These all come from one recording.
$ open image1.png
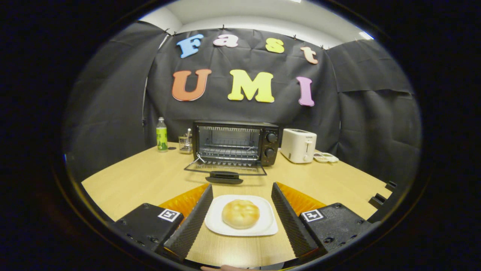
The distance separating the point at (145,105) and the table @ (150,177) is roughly 79.0 centimeters.
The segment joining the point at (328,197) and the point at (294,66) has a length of 117.3 centimeters.
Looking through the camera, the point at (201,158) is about 46.0 centimeters away.
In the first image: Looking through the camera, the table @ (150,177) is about 31.1 centimeters away.
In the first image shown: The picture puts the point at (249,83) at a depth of 84.6 centimeters.
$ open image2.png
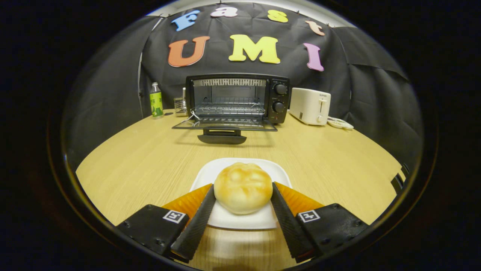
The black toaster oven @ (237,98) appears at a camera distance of 56.2 centimeters.
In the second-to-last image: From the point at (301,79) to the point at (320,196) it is 101.1 centimeters.
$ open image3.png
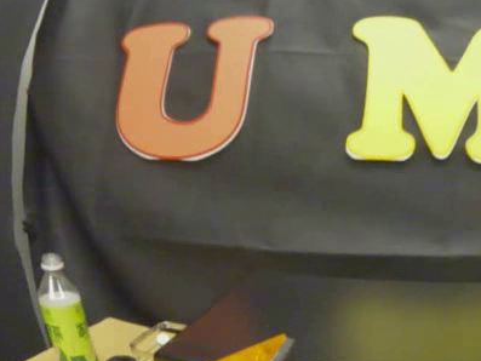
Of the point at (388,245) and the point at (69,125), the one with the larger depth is the point at (69,125).
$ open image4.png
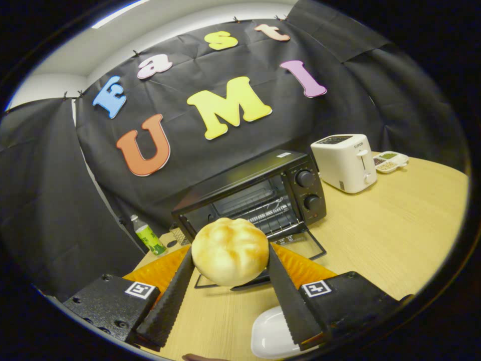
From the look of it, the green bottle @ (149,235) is 48.3 centimeters from the camera.
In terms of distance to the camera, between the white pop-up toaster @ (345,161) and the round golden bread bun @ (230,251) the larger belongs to the white pop-up toaster.
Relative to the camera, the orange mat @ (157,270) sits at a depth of 8.7 centimeters.
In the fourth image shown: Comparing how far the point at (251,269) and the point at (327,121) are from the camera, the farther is the point at (327,121).
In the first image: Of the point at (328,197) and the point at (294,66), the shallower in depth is the point at (328,197).
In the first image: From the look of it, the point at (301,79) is 85.2 centimeters from the camera.
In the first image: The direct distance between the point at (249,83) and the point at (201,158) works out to 72.4 centimeters.
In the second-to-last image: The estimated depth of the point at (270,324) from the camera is 30.5 centimeters.
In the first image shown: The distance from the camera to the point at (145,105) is 72.6 centimeters.
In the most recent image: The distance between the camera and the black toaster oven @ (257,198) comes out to 56.3 centimeters.
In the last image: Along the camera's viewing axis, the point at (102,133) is 69.3 centimeters out.
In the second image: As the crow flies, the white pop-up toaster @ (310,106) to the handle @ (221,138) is 37.2 centimeters.
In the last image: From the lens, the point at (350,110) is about 70.5 centimeters away.
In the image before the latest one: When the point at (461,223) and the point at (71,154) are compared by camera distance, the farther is the point at (71,154).
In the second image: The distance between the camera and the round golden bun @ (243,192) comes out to 11.1 centimeters.
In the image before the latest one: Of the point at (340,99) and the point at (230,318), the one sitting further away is the point at (340,99).
